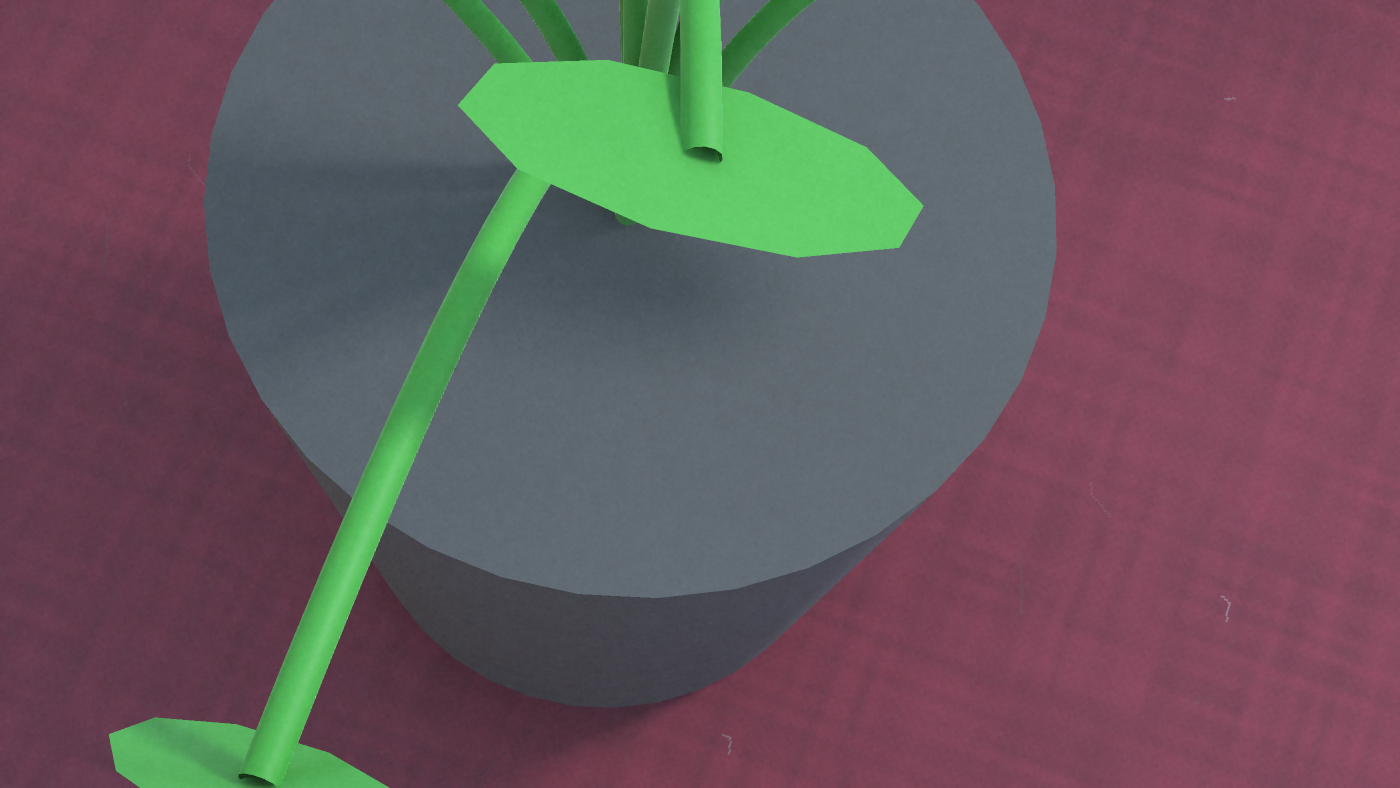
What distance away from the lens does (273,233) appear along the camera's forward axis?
0.414 metres

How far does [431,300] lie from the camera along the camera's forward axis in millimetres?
412

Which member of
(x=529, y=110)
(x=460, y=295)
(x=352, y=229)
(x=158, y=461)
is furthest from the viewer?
(x=158, y=461)

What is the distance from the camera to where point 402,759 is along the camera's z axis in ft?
1.644

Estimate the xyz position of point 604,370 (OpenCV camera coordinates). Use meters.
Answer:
(-0.014, -0.003, 0.409)

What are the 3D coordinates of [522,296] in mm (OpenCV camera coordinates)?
(-26, -14, 413)

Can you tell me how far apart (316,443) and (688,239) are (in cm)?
6.3

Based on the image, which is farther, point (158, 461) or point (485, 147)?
point (158, 461)

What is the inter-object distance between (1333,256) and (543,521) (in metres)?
0.218

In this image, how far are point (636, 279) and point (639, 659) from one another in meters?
0.070

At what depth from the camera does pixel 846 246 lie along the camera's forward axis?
0.876ft

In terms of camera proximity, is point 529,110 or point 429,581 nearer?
point 529,110

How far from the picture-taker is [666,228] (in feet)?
0.839

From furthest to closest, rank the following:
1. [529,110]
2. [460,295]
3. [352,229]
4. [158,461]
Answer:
1. [158,461]
2. [352,229]
3. [460,295]
4. [529,110]

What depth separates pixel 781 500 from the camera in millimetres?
403

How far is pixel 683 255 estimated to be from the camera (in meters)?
0.417

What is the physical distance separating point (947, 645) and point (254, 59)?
0.569 ft

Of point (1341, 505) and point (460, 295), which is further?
point (1341, 505)

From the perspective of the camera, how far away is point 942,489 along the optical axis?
529mm

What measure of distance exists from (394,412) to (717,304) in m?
0.145

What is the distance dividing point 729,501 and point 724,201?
0.473 ft

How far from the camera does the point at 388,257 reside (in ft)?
1.358

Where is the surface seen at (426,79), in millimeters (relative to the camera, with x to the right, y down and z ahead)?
(-41, -47, 426)
